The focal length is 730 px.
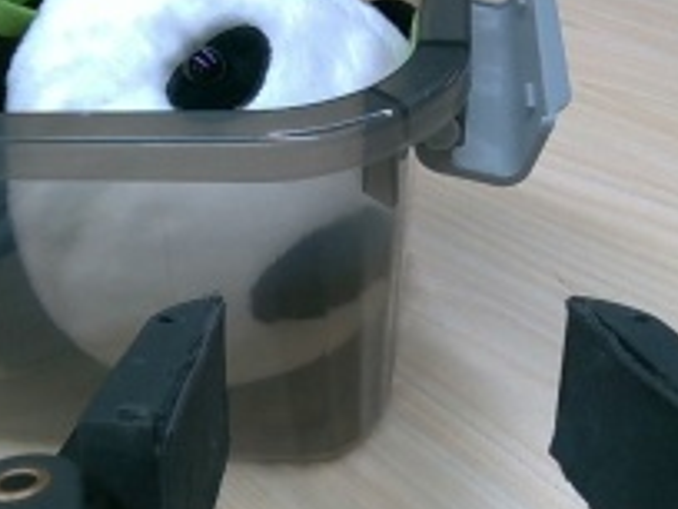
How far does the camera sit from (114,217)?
153 millimetres

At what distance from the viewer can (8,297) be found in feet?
0.58

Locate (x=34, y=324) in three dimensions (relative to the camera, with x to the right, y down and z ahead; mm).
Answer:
(-78, 18, 184)

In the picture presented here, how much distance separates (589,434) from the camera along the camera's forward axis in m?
0.09

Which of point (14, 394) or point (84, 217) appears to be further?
point (14, 394)

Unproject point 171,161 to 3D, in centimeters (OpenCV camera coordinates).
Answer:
(-2.9, -1.6, 12.6)

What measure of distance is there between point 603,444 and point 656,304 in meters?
0.19

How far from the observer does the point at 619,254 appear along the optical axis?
0.924 ft

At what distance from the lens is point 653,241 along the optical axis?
0.29 m

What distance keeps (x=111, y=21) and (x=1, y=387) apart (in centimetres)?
11.2

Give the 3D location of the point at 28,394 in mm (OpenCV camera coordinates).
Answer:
(-92, 42, 211)

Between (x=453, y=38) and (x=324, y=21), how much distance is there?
4.6cm

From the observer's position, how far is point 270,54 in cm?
17.4

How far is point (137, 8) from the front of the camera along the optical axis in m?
0.17

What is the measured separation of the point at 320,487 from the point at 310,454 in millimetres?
10

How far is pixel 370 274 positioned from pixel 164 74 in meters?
0.07

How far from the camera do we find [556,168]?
326 mm

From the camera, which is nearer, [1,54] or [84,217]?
[84,217]

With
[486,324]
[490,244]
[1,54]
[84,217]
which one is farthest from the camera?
[490,244]

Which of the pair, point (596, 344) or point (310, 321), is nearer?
point (596, 344)

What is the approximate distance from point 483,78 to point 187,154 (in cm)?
9.3

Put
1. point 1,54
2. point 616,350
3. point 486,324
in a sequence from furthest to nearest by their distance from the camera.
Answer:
point 486,324 → point 1,54 → point 616,350

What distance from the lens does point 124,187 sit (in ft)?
0.48
